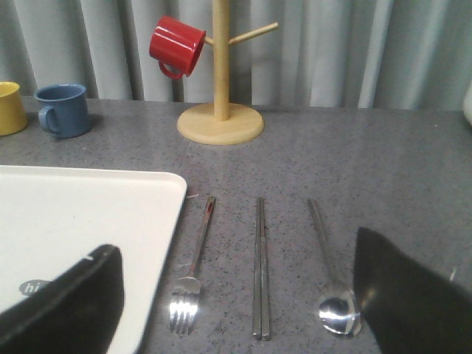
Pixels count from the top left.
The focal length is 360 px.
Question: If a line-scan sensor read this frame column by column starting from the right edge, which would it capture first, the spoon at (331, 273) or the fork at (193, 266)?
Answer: The spoon

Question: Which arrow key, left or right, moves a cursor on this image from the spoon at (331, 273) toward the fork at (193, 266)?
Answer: Left

